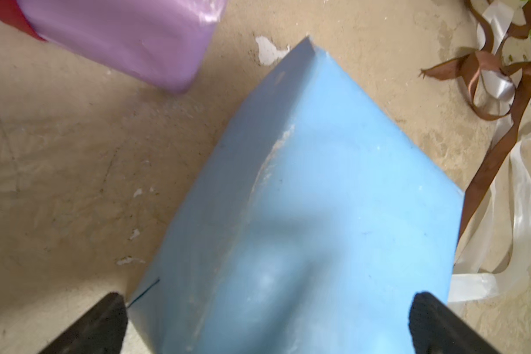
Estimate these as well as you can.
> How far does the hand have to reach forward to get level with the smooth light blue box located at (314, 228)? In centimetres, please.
3
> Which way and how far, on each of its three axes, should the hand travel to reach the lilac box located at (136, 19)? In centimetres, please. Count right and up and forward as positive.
(-5, 8, 6)
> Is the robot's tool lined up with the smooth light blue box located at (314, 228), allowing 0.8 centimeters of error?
no
